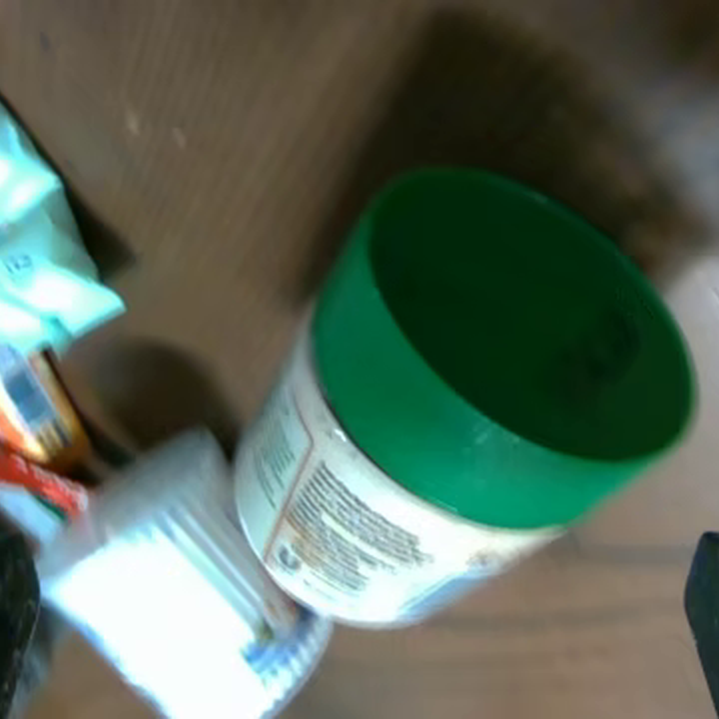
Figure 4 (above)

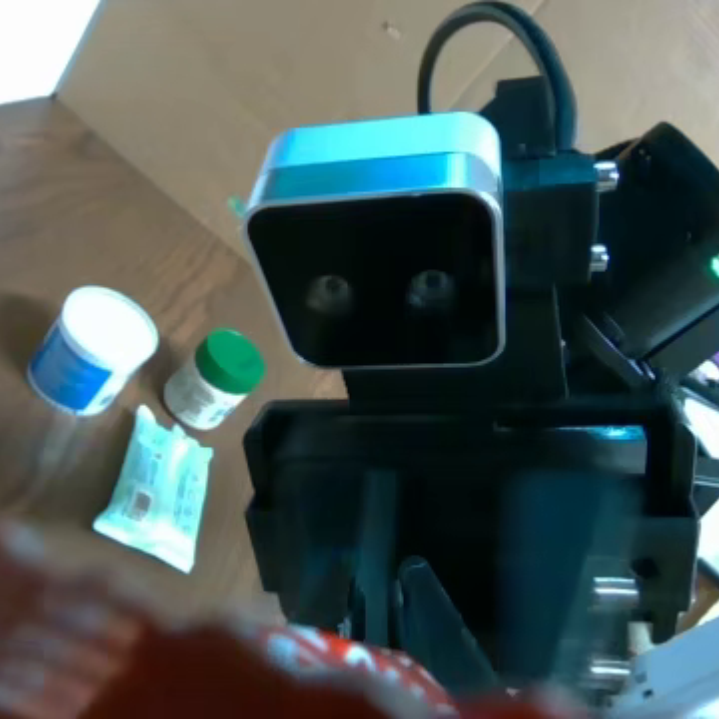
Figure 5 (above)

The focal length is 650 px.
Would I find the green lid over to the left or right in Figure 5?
left
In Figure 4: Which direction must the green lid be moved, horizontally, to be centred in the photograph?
left
